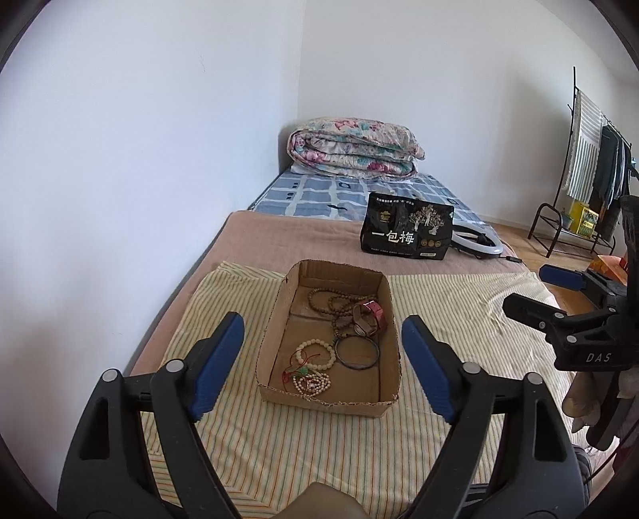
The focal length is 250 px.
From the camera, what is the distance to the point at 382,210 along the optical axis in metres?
0.58

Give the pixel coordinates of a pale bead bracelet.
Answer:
(316,353)

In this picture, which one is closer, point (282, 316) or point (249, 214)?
point (282, 316)

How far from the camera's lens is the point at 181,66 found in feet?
1.01

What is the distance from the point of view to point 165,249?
1.335ft

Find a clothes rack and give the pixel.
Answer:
[591, 167]

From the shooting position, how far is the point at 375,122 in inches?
46.95

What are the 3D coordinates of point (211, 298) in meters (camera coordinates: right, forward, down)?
(-0.201, 0.420, 0.088)

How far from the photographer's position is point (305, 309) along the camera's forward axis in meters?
0.42

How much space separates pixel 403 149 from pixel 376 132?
0.541 ft

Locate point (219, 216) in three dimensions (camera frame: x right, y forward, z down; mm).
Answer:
(-280, 635, -96)

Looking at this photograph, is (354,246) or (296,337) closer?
(296,337)

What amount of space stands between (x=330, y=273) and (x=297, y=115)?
1489mm

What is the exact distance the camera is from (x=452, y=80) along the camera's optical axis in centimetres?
127.7

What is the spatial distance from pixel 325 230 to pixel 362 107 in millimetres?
1260

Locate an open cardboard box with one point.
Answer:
(328, 400)

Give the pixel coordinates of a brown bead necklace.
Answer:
(332, 299)

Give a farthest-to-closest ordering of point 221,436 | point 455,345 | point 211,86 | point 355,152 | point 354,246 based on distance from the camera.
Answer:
point 355,152 → point 354,246 → point 211,86 → point 455,345 → point 221,436

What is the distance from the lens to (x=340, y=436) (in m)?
0.24

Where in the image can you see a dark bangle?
(358, 351)

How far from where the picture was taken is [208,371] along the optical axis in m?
0.08

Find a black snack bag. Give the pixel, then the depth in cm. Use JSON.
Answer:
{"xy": [407, 231], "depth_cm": 58.9}

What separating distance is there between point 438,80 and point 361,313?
178.9 cm
